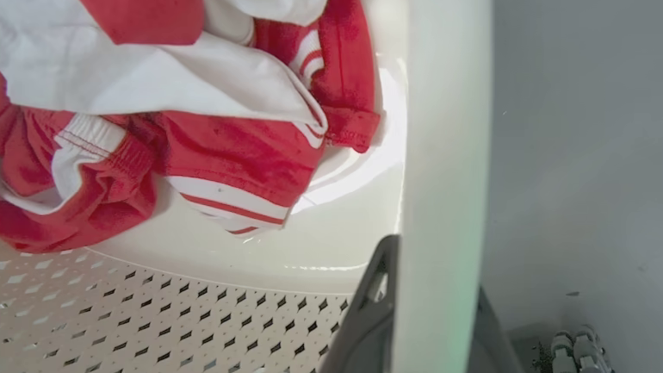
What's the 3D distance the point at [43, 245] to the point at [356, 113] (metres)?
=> 0.18 metres.
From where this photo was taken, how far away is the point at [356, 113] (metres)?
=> 0.21 metres.
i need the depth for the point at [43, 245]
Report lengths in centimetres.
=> 25 centimetres.
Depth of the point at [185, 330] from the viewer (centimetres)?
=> 23 centimetres.
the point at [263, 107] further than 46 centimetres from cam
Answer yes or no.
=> No.
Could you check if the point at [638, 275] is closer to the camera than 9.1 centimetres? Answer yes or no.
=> No.
